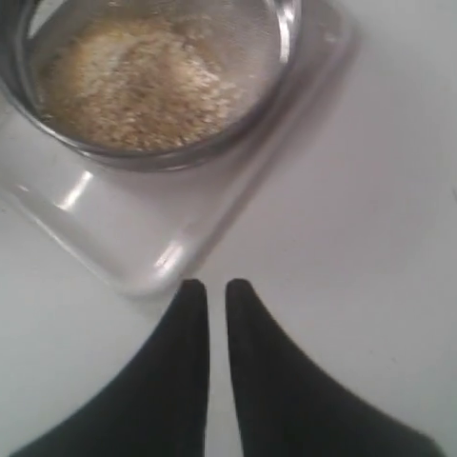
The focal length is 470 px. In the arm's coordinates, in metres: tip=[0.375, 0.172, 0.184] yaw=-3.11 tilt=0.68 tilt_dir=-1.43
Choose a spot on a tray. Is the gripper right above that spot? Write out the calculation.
Tray: at (138, 228)
Going straight down, the gripper lands at: (222, 350)
Offset right in the image ≈ -0.056 m
Offset up in the image ≈ 0.076 m
Image right, in the arm's axes = (cos(yaw), sin(yaw)) = (cos(-3.11), sin(-3.11)) = (-1.000, -0.032)
Image up, in the arm's axes = (-sin(yaw), cos(yaw)) = (0.032, -1.000)
Move = offset right × image right + offset up × image up = -0.056 × (-1.000, -0.032) + 0.076 × (0.032, -1.000) = (0.058, -0.074) m
New position = tip + move = (0.375, 0.172) + (0.058, -0.074) = (0.433, 0.098) m
Distance to move = √(0.058² + (-0.074)²) = 0.094 m
Lined up (within 0.02 m)? 0.094 ≥ 0.02, so no
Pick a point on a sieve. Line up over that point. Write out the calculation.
Sieve: at (252, 33)
Going straight down, the gripper lands at: (222, 350)
Offset right in the image ≈ 0.021 m
Offset up in the image ≈ 0.227 m
Image right, in the arm's axes = (cos(yaw), sin(yaw)) = (cos(-3.11), sin(-3.11)) = (-1.000, -0.032)
Image up, in the arm's axes = (-sin(yaw), cos(yaw)) = (0.032, -1.000)
Move = offset right × image right + offset up × image up = 0.021 × (-1.000, -0.032) + 0.227 × (0.032, -1.000) = (-0.014, -0.228) m
New position = tip + move = (0.375, 0.172) + (-0.014, -0.228) = (0.361, -0.056) m
Distance to move = √((-0.014)² + (-0.228)²) = 0.228 m
Lined up before the move (within 0.02 m)? 0.228 ≥ 0.02, so no
